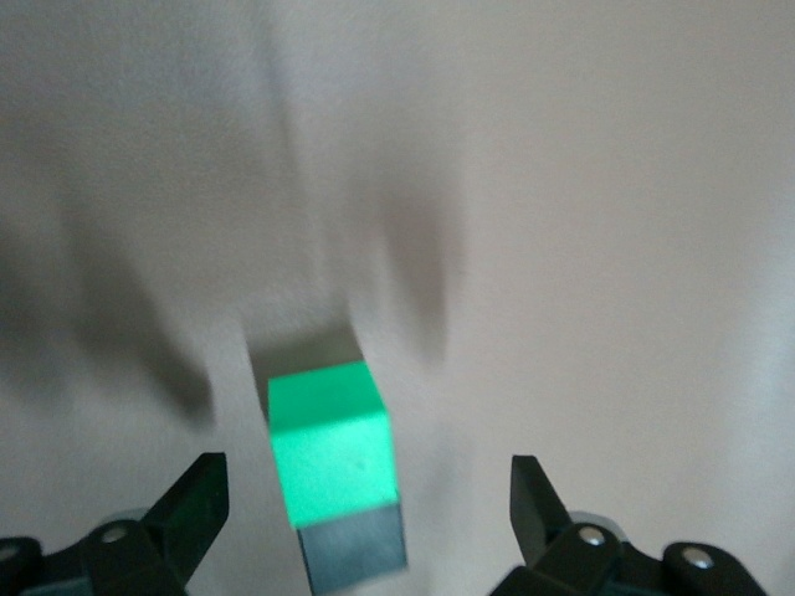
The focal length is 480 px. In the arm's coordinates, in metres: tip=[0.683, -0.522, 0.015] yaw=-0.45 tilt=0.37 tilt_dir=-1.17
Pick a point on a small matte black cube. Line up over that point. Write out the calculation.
Small matte black cube: pixel (357, 546)
Going straight down, the gripper lands at: (371, 485)
Gap right in the picture ~ -0.009 m
Gap up in the picture ~ -0.010 m
Picture right, in the arm's axes = (cos(yaw), sin(yaw)) = (cos(-0.45), sin(-0.45)) = (0.900, -0.435)
Picture up, in the arm's axes = (-sin(yaw), cos(yaw)) = (0.435, 0.900)
Move = gap right * picture right + gap up * picture up = -0.009 * (0.900, -0.435) + (-0.010) * (0.435, 0.900) = (-0.012, -0.005) m
Target = tip + move = (0.683, -0.522) + (-0.012, -0.005) = (0.671, -0.527) m
Distance to move = sqrt((-0.012)**2 + (-0.005)**2) = 0.013 m
Already lined up (within 0.02 m)? 0.013 < 0.02, so yes
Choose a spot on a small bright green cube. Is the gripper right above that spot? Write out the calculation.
Small bright green cube: pixel (327, 412)
Going straight down, the gripper lands at: (371, 485)
Gap right in the picture ~ -0.014 m
Gap up in the picture ~ 0.038 m
Picture right, in the arm's axes = (cos(yaw), sin(yaw)) = (cos(-0.45), sin(-0.45)) = (0.900, -0.435)
Picture up, in the arm's axes = (-sin(yaw), cos(yaw)) = (0.435, 0.900)
Move = gap right * picture right + gap up * picture up = -0.014 * (0.900, -0.435) + 0.038 * (0.435, 0.900) = (0.004, 0.040) m
Target = tip + move = (0.683, -0.522) + (0.004, 0.040) = (0.687, -0.482) m
Distance to move = sqrt(0.004**2 + 0.040**2) = 0.040 m
Lined up (within 0.02 m)? 0.040 >= 0.02, so no
